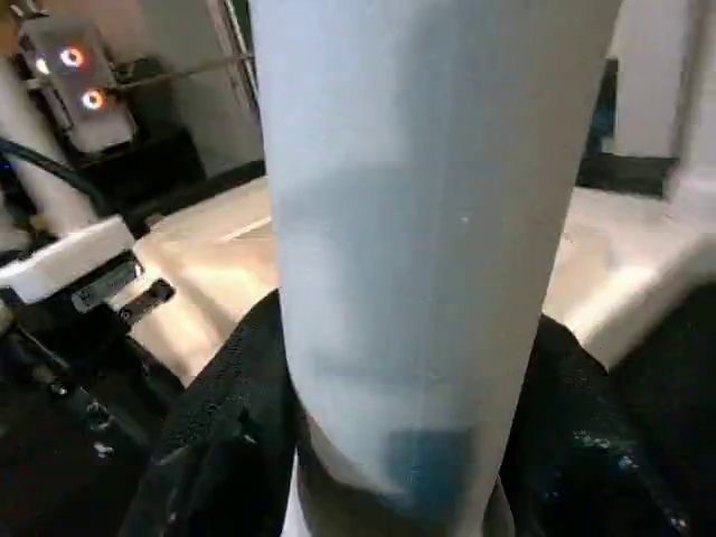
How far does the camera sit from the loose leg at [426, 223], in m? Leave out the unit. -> 0.050
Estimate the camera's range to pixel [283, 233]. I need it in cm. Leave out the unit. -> 6.2
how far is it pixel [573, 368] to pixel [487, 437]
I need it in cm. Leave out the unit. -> 1.9
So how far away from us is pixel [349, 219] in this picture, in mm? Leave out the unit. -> 53
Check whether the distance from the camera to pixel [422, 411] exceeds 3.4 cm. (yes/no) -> Yes.
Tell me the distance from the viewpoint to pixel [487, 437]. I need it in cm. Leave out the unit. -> 6.7
